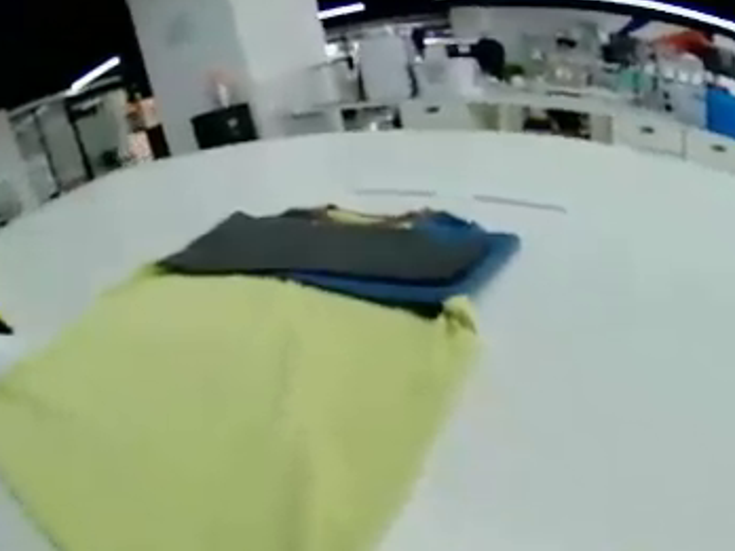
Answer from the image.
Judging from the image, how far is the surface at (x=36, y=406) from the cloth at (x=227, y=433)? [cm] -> 18.5
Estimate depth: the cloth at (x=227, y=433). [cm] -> 21.5
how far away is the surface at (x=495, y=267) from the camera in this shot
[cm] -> 33.9
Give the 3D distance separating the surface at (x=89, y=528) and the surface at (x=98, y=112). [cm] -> 631.0
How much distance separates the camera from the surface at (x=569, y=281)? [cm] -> 31.0
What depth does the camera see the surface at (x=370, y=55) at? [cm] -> 243.2
